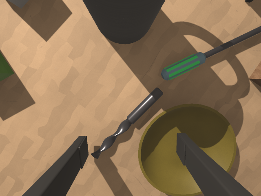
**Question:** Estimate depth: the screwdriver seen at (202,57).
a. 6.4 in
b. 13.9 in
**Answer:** a.

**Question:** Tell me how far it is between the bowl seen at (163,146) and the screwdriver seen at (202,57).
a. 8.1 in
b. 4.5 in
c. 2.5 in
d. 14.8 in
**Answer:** b.

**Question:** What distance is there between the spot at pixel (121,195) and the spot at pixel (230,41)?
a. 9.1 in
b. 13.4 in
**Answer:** a.

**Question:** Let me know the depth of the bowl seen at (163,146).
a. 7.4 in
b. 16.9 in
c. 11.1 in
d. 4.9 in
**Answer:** a.

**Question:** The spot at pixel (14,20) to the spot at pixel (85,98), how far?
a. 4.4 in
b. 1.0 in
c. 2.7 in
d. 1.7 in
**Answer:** a.

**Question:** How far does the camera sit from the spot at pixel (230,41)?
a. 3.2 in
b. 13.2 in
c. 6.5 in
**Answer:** c.

